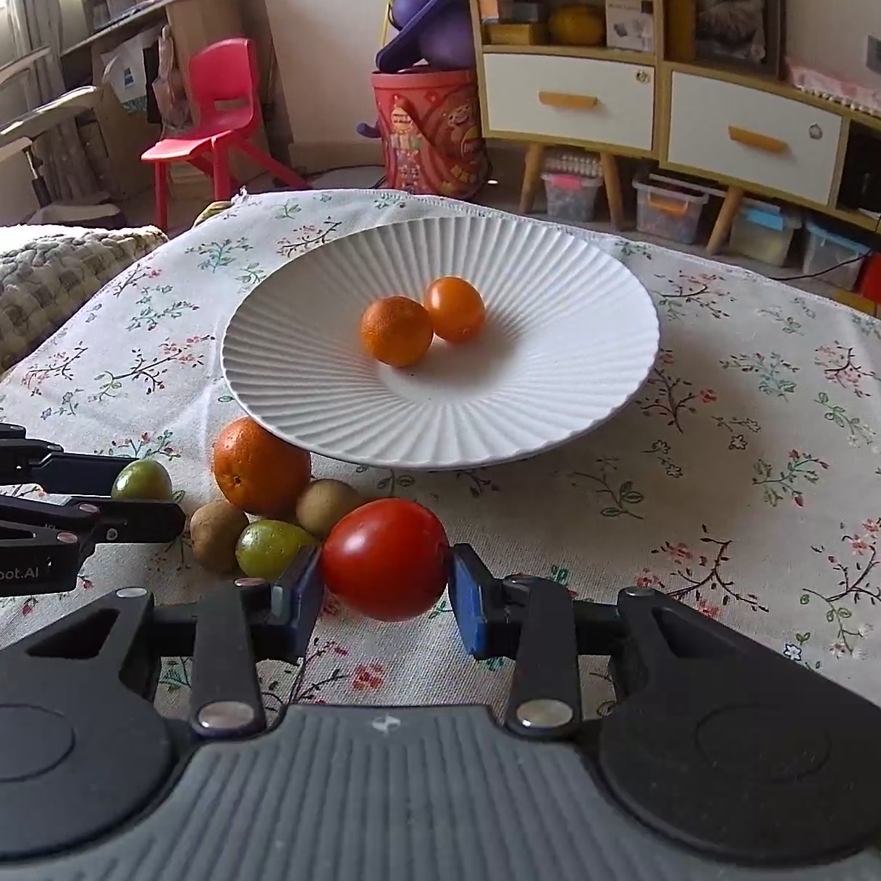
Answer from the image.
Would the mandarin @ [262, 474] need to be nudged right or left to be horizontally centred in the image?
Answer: right
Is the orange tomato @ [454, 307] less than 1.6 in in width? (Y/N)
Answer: Y
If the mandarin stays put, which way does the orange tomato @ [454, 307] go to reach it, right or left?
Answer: left
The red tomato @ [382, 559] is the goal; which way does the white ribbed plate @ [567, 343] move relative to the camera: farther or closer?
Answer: closer
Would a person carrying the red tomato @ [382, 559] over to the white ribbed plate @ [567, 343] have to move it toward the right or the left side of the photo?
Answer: right
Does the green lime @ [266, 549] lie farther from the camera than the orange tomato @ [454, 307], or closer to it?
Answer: closer
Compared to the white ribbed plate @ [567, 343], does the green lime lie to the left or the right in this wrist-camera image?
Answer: left
